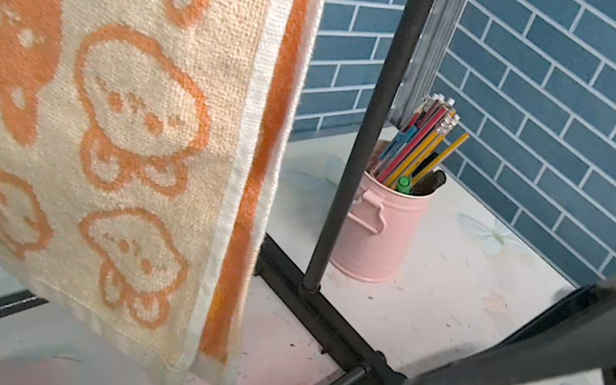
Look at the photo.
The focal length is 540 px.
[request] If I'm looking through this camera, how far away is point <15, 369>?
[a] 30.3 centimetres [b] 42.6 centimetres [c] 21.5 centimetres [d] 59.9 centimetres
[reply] [b] 42.6 centimetres
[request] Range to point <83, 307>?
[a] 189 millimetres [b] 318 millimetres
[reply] [b] 318 millimetres
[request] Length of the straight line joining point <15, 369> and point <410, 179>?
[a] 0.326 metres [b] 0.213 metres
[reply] [a] 0.326 metres
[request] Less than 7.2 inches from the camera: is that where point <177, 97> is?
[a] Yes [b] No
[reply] [b] No
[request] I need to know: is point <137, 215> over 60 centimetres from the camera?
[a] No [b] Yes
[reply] [a] No
